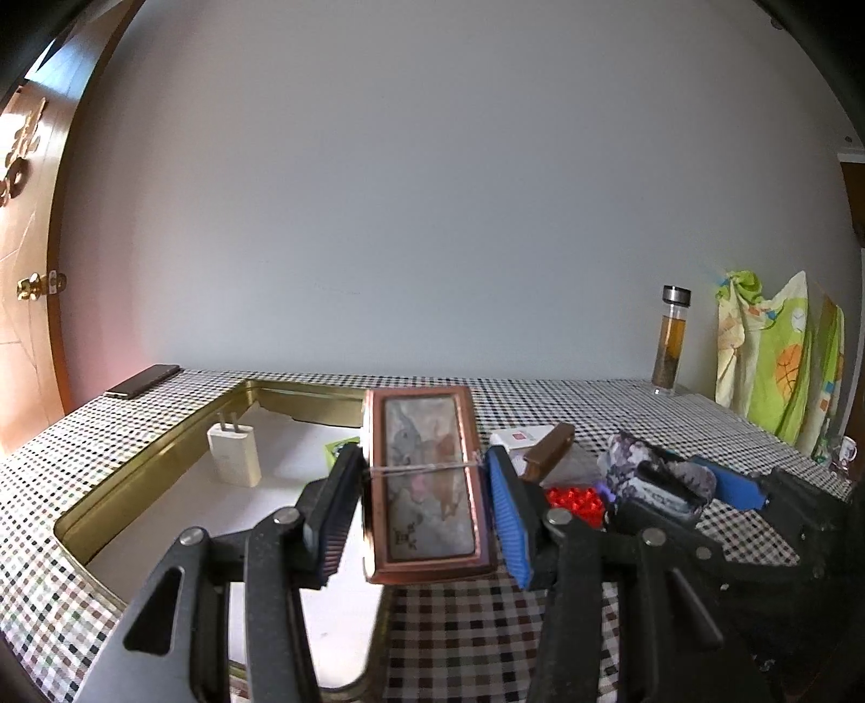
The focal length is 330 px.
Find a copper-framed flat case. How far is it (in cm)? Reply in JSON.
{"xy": [426, 502], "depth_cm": 10.1}
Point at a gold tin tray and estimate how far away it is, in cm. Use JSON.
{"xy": [157, 460], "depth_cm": 18.6}
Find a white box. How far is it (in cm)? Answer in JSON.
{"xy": [520, 435], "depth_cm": 31.2}
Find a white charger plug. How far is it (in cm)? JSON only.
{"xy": [234, 455], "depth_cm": 21.7}
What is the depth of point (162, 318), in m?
0.507
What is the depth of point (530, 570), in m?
0.064
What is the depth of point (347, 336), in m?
0.548
